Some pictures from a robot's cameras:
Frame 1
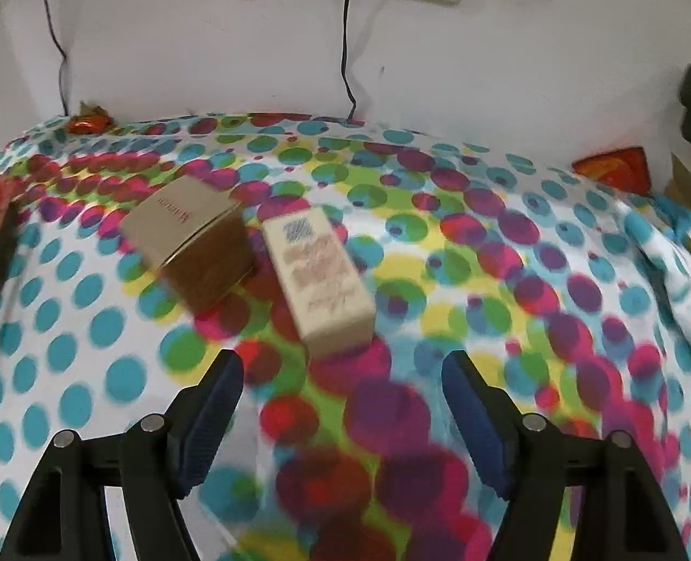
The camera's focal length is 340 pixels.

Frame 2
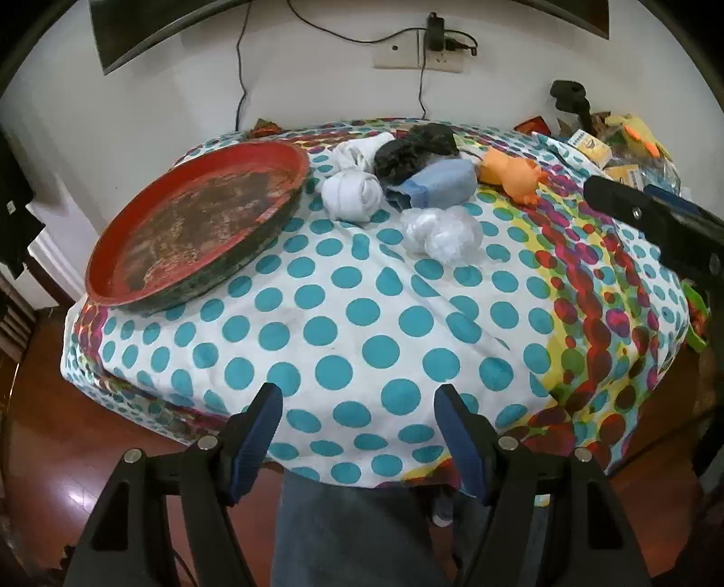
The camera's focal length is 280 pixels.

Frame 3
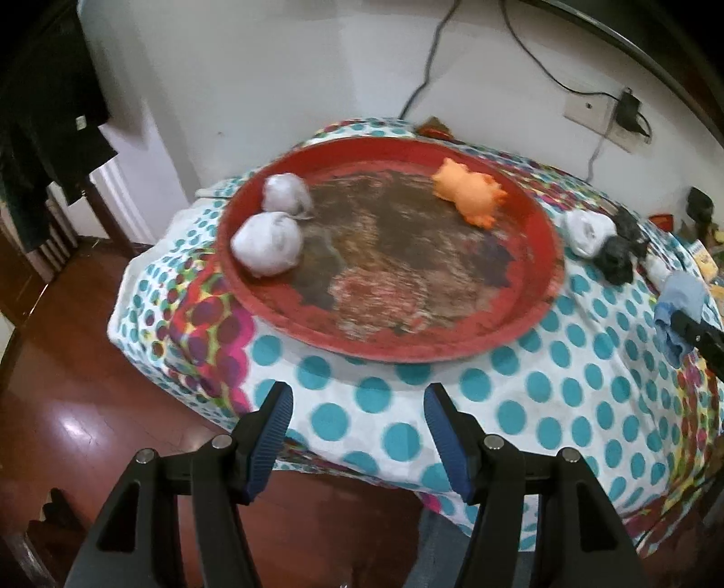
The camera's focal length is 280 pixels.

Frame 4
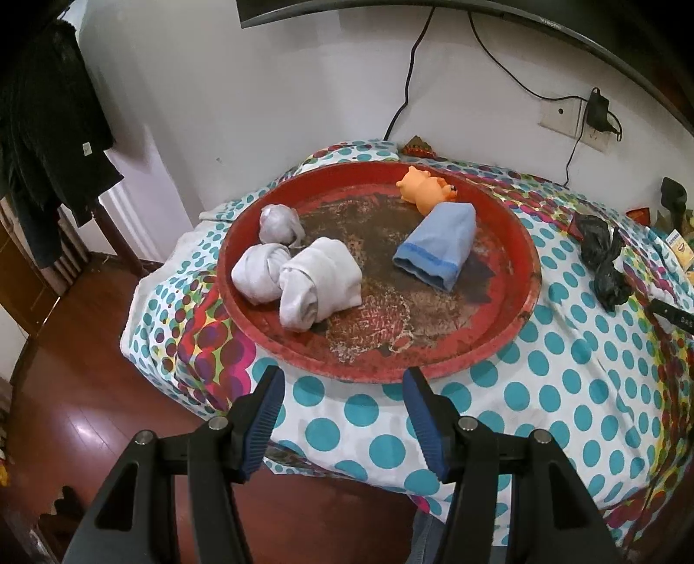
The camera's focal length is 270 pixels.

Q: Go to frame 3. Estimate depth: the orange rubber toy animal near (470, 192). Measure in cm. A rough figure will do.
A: 24 cm.
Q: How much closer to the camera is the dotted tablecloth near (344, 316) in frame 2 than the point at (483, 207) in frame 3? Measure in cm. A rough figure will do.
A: 4 cm.
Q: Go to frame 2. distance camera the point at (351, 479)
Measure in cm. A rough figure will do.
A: 19 cm.
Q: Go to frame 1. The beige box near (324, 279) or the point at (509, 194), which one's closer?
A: The beige box near (324, 279).
